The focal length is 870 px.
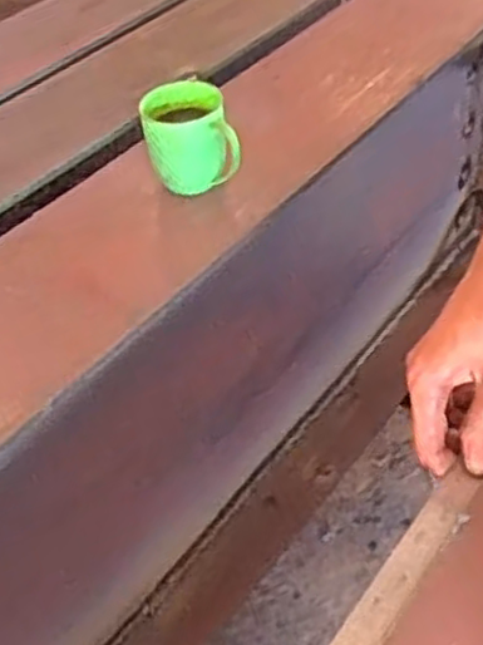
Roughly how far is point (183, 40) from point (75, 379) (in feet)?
1.916

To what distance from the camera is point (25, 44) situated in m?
1.086

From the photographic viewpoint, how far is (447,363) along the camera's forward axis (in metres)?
0.528

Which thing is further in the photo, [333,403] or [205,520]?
[333,403]

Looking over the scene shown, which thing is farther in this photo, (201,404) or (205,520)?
(205,520)

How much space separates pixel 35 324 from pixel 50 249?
7.3cm

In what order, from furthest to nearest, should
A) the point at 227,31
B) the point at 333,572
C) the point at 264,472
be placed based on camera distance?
the point at 333,572, the point at 264,472, the point at 227,31

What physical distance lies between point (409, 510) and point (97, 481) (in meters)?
0.900

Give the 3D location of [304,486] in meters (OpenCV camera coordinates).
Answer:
(0.082, 0.211, 1.158)

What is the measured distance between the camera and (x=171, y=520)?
3.515 ft

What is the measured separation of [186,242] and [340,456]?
55.0 centimetres

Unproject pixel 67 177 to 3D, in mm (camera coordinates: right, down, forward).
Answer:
(-168, -139, 823)

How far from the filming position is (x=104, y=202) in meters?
0.775

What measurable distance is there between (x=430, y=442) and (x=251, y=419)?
0.595 m

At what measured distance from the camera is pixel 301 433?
1225 millimetres

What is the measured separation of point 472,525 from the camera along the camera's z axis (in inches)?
19.97

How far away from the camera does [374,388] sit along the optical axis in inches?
49.87

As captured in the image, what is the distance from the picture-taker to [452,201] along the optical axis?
4.548ft

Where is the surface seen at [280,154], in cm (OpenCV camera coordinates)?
(3.8, -16.2, 82.5)

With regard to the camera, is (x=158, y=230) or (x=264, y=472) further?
(x=264, y=472)

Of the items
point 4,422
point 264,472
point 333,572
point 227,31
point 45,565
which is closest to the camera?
point 4,422

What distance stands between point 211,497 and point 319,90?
529mm

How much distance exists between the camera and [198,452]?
104.8 cm
